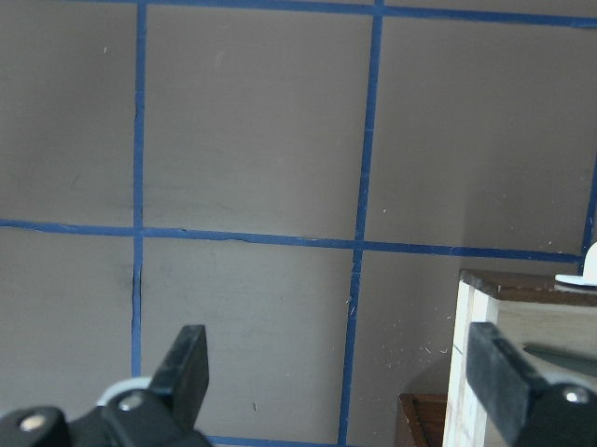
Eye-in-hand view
The blade @ (575, 362) is on the left or the right of the end effector?
(A) right
(B) left
=> (A) right
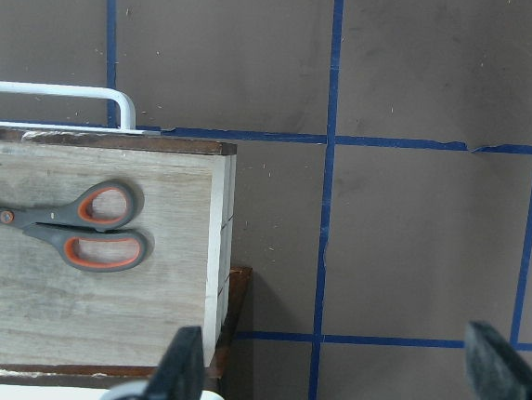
The scissors @ (79, 227) is on the left or the right of the end effector?
(A) left
(B) right
=> (A) left
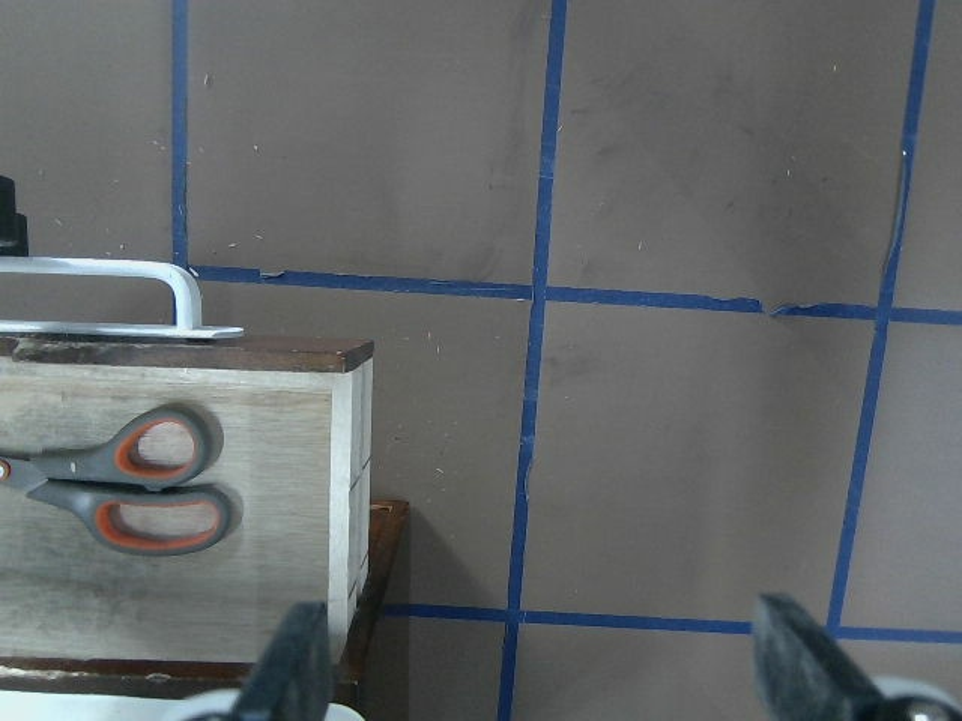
The scissors @ (125, 494) is on the left or the right of the end effector?
(A) left
(B) right
=> (A) left
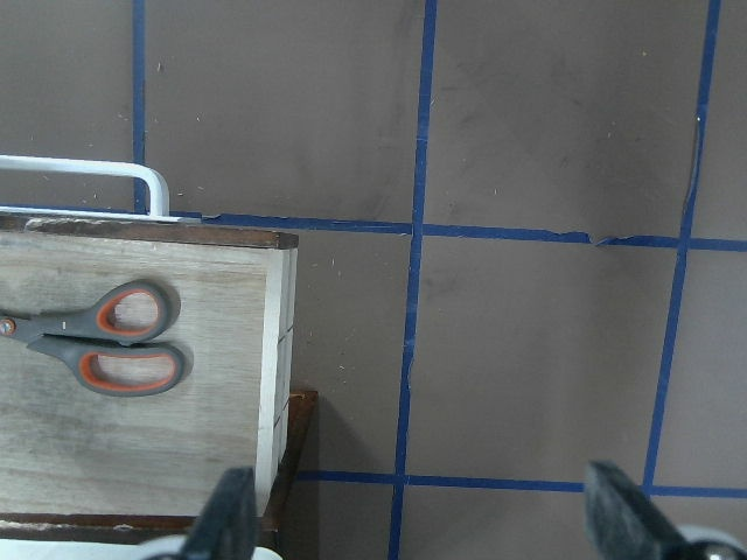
The scissors @ (91, 338) is on the left or the right of the end effector?
(A) left
(B) right
=> (A) left
